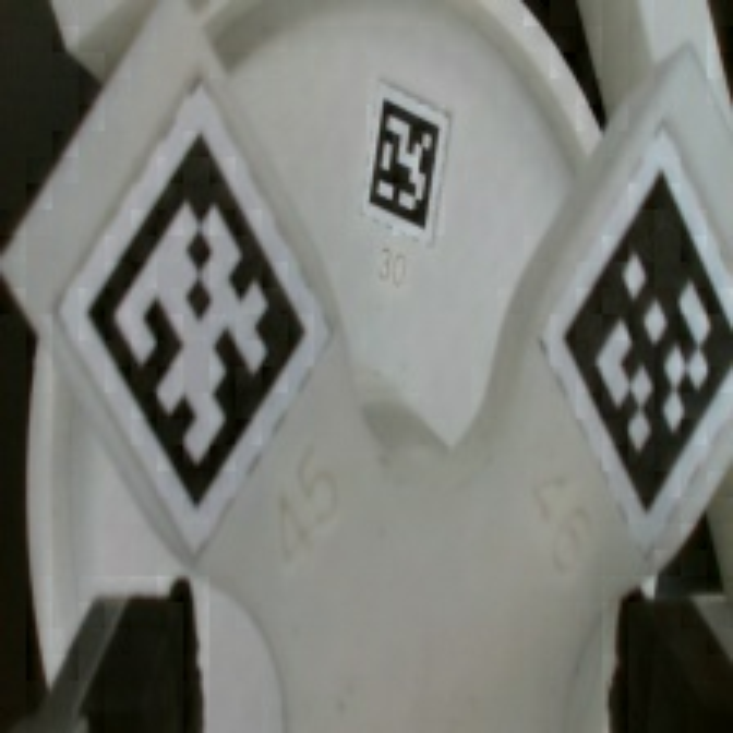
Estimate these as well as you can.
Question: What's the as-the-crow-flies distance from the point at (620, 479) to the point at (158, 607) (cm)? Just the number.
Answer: 6.7

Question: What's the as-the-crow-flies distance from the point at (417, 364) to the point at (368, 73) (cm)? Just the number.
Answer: 5.8

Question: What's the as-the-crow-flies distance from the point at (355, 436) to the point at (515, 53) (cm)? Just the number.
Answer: 12.9

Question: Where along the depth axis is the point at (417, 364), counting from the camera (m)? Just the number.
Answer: 0.181

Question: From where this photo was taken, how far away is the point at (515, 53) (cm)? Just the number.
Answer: 17.1

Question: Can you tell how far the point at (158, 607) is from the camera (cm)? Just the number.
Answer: 7.4

